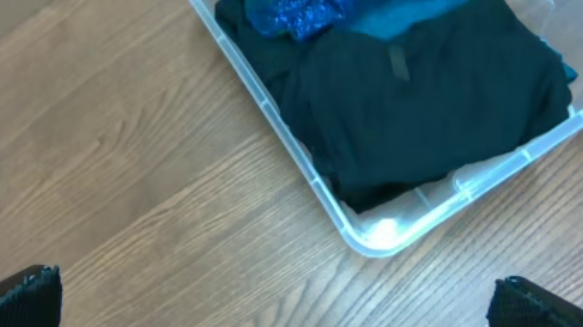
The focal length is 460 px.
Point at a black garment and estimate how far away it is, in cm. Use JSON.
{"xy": [407, 107], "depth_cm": 34.9}
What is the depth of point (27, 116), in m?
0.602
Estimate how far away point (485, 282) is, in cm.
41.6
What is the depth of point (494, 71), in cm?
36.0
